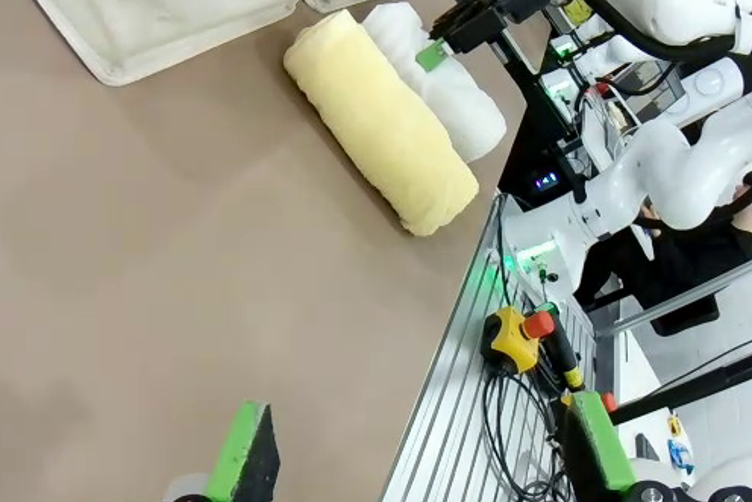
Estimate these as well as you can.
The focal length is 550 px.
Operator: I'm curious how wide the yellow towel at (394, 140) is.
Robot: About 8.0 cm.
Operator: How far off is the yellow towel at (394, 140) from whoever took this picture?
Robot: About 46.3 cm.
Operator: How long is the yellow towel at (394, 140), as best you can tell?
Robot: About 20.8 cm.
